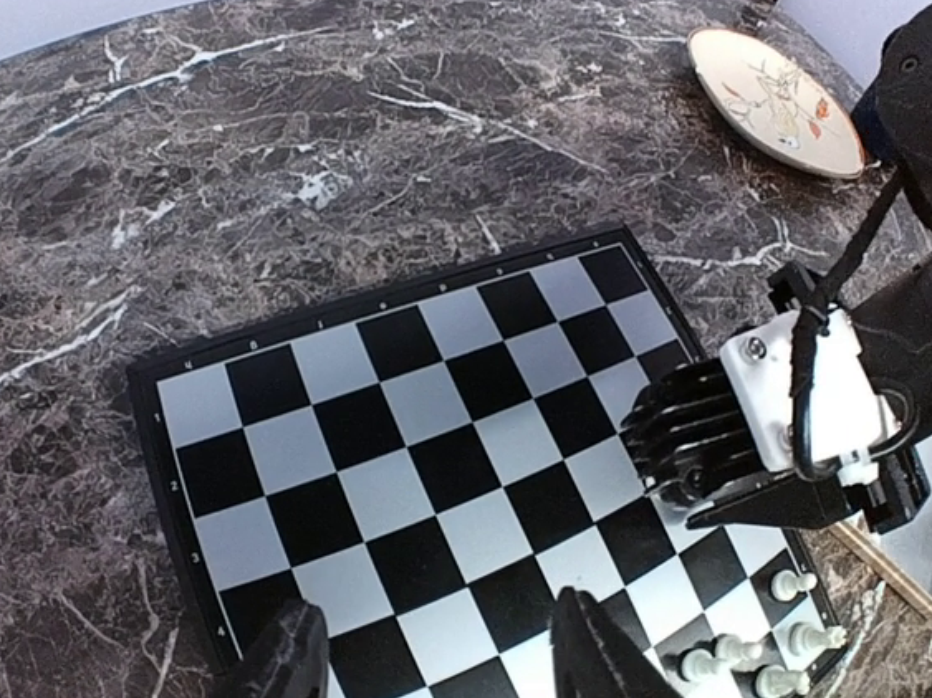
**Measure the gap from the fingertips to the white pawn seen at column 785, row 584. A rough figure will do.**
From the fingertips, the distance to the white pawn seen at column 785, row 584 comes to 9 inches.

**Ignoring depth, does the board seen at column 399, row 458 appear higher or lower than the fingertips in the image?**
The board seen at column 399, row 458 is higher in the image.

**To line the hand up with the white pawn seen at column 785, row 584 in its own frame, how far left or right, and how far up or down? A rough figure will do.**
The sideways and vertical offset from the gripper's axis to the white pawn seen at column 785, row 584 is 7 inches right and 5 inches down.

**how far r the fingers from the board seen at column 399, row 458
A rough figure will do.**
Distance from the fingertips to the board seen at column 399, row 458: 6 inches.

